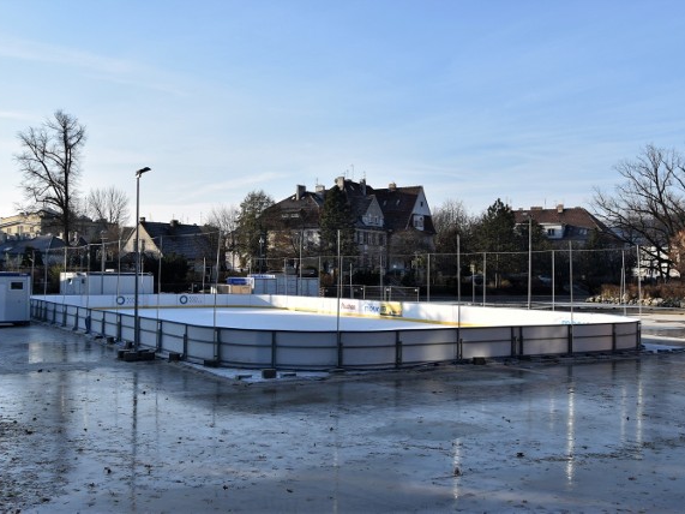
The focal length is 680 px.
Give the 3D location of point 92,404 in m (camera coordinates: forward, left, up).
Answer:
(12.58, 4.68, -2.75)

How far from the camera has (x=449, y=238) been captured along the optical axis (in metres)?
73.9

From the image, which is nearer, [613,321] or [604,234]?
[613,321]

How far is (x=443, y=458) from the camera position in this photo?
29.2 ft

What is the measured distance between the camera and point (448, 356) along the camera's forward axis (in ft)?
60.5

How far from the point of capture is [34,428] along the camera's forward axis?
1044 cm

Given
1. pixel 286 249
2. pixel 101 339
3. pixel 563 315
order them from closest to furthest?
pixel 101 339 < pixel 563 315 < pixel 286 249

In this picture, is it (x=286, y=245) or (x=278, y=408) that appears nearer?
(x=278, y=408)

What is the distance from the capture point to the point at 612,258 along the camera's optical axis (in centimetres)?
7052

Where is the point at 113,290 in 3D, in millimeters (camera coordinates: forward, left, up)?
(45287, 15447, -2226)

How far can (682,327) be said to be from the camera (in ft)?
110

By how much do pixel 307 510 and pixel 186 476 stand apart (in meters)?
1.91

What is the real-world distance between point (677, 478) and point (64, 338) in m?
23.1

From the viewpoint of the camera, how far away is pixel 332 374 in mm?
16358

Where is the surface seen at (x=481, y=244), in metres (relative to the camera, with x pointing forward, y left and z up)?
(68.05, -13.93, 1.26)

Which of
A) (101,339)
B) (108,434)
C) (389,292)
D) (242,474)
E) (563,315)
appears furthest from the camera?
(389,292)

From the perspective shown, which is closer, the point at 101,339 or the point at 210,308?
the point at 101,339

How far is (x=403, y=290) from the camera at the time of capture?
49.7 m

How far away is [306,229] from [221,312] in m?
36.1

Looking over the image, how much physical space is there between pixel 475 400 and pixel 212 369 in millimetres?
6945

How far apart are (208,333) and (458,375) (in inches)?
262

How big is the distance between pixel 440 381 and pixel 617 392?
378cm

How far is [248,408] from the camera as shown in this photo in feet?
40.2
